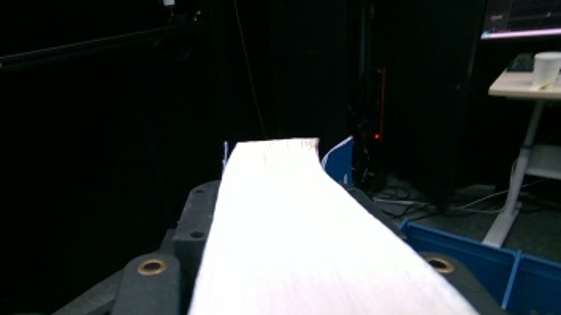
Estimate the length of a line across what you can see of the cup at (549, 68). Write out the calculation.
Real size ≈ 11.1 cm
Edge pixels: (549, 53), (549, 87)
Size in pixels = 87 - 53 = 34 px
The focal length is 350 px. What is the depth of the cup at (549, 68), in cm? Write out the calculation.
Distance = focal length · real size / size in pixels = 350 · 11.1 / 34 = 114.3 cm
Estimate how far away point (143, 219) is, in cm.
152.6
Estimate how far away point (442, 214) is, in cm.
178.0
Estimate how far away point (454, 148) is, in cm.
155.5
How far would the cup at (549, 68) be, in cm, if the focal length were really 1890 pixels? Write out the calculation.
Distance = focal length · real size / size in pixels = 1890 · 11.1 / 34 = 617.0 cm
